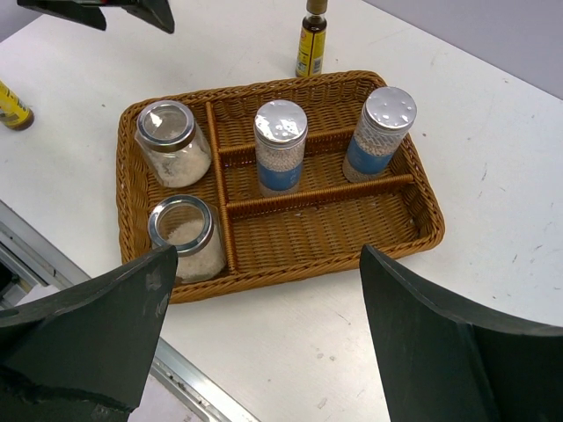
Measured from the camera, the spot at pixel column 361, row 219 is 0.490 meters away.
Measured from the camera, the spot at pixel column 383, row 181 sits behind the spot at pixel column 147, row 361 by 0.333 meters.
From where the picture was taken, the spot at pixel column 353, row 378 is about 0.417 meters away.
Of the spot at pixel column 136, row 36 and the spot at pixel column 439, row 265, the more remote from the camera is the spot at pixel column 136, row 36.
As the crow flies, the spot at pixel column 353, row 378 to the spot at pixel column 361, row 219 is 0.208 meters.
